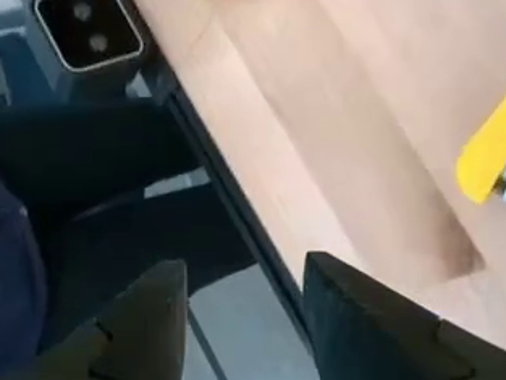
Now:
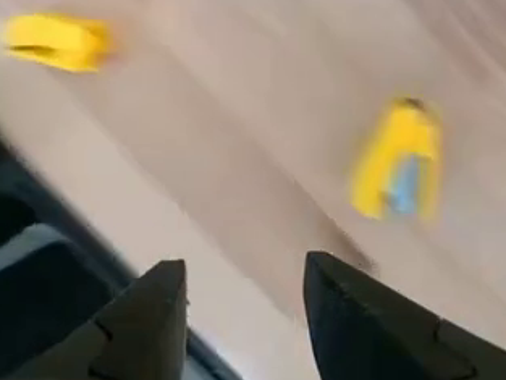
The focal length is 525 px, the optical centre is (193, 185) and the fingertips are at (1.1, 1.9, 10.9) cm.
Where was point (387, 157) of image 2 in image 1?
[505, 135]
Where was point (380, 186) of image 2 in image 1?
[497, 168]
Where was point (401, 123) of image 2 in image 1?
out of view
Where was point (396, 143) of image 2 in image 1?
out of view
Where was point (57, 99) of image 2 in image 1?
[205, 20]
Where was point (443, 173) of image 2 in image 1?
out of view
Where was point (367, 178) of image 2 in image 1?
[475, 156]
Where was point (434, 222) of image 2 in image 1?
out of view
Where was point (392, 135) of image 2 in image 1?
out of view
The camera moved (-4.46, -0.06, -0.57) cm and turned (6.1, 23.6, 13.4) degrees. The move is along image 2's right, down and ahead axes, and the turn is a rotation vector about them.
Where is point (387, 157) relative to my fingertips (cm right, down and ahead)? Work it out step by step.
Match in image 1: (505, 135)
Lens distortion: small
Corrected for the turn = (505, 135) rotated by (-6.1, -23.6, -13.4) degrees = (248, 156)
Disparity in x = 248 − 387 = -139 px
Pixels from centre = 248 − 193 = 55 px
Depth = (focal length × move right − pixels from centre × move ahead) / disparity = (525 × (-4.46) − 55 × (-0.57)) / (-139) = (-2341.5 − (-31.35)) / (-139) = -2310.15 / (-139) = 16.6 cm
Right of the camera = (x − centre x) × depth / focal length = (387 − 193) × 16.6 / 525 = 6.1 cm
Down from the camera = (y − centre y) × depth / focal length = (157 − 185) × 16.6 / 525 = -0.9 cm
From the fingertips = (right, down, depth) − fingertips = (6.1, -0.9, 16.6) − (1.1, 1.9, 10.9) = (5.0, -2.8, 5.7) cm
Between the fingers? no
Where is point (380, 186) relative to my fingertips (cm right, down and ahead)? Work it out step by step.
Match in image 1: (497, 168)
Lens distortion: small
Corrected for the turn = (497, 168) rotated by (-6.1, -23.6, -13.4) degrees = (249, 185)
Disparity in x = 249 − 380 = -131 px
Pixels from centre = 249 − 193 = 56 px
Depth = (focal length × move right − pixels from centre × move ahead) / disparity = (525 × (-4.46) − 56 × (-0.57)) / (-131) = (-2341.5 − (-31.92)) / (-131) = -2309.58 / (-131) = 17.6 cm
Right of the camera = (x − centre x) × depth / focal length = (380 − 193) × 17.6 / 525 = 6.3 cm
Down from the camera = (y − centre y) × depth / focal length = (186 − 185) × 17.6 / 525 = 0.0 cm
From the fingertips = (right, down, depth) − fingertips = (6.3, 0.0, 17.6) − (1.1, 1.9, 10.9) = (5.2, -1.9, 6.7) cm
Between the fingers? no
